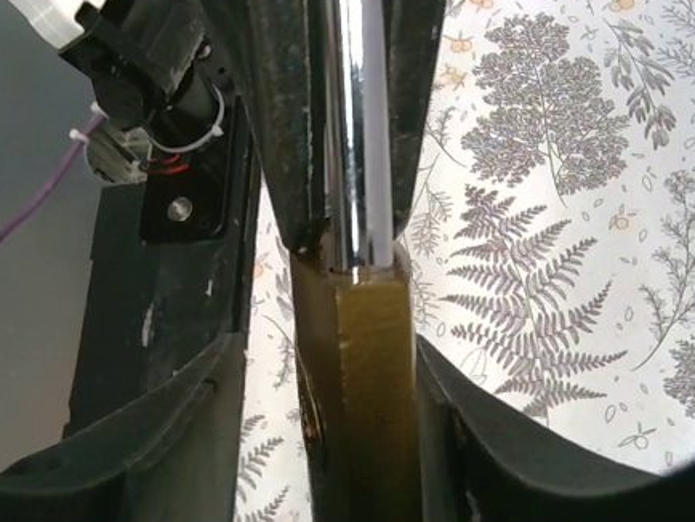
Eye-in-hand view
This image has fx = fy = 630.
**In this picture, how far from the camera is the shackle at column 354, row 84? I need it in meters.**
0.078 m

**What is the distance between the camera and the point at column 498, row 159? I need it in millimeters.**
429 mm

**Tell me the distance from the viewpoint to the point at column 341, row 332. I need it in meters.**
0.076 m

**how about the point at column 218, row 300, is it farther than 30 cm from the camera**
yes

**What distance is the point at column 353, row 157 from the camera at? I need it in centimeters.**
7.9 cm

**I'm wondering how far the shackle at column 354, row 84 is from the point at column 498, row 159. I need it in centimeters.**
36.8 cm

